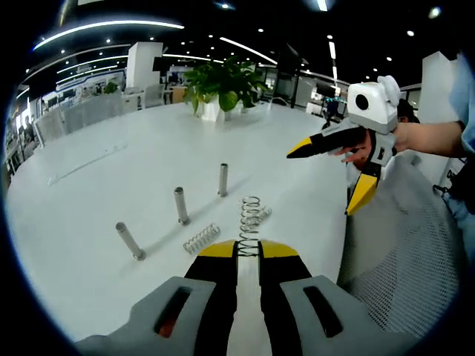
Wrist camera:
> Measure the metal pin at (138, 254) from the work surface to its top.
2.3 in.
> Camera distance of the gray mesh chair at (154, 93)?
92.9 in.
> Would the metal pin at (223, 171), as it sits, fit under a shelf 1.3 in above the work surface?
No.
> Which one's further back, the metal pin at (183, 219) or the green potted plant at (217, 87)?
The green potted plant.
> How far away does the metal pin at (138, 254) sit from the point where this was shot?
5.3 in.
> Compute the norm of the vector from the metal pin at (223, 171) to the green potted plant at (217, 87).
16.9 in.
